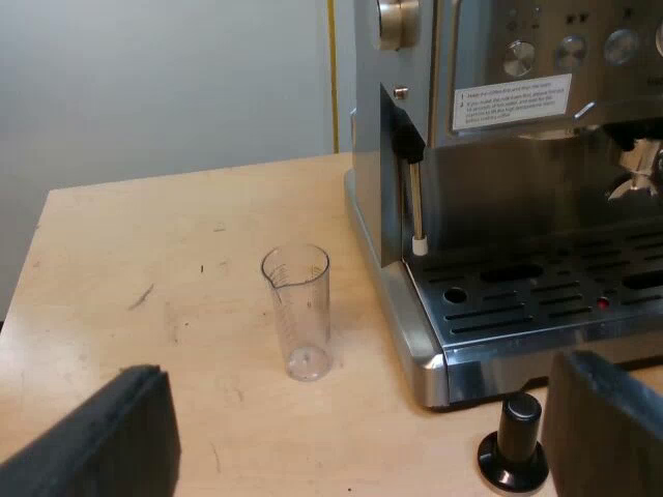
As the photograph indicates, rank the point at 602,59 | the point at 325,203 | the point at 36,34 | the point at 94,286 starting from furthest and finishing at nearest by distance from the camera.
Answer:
the point at 36,34 → the point at 325,203 → the point at 94,286 → the point at 602,59

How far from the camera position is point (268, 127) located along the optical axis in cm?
129.0

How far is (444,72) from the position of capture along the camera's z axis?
34.4 centimetres

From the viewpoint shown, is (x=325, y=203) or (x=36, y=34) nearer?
(x=325, y=203)

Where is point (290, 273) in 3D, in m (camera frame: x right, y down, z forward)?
(-0.040, 0.008, 0.507)

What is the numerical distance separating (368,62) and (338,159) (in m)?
0.312

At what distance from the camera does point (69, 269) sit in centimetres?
66.4

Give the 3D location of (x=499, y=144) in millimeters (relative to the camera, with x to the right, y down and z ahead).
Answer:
(129, -97, 509)

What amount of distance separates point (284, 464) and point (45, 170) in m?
1.012

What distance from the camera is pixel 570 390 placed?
106 millimetres

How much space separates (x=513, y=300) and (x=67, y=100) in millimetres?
995

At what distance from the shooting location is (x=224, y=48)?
1.183 m

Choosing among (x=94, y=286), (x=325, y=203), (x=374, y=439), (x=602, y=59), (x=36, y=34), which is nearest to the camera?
(x=602, y=59)

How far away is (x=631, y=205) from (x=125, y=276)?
0.495 metres

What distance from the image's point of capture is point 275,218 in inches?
28.35

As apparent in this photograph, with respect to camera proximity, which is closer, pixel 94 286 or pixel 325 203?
pixel 94 286

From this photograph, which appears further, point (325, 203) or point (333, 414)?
point (325, 203)

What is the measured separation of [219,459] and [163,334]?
0.500 feet

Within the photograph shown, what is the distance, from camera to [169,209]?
0.746 m

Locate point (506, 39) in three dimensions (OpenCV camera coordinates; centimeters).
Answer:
(8.9, -12.0, 33.7)

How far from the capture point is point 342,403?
509 mm

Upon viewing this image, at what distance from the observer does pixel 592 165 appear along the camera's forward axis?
54.0 cm

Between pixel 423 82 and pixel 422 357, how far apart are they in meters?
0.207
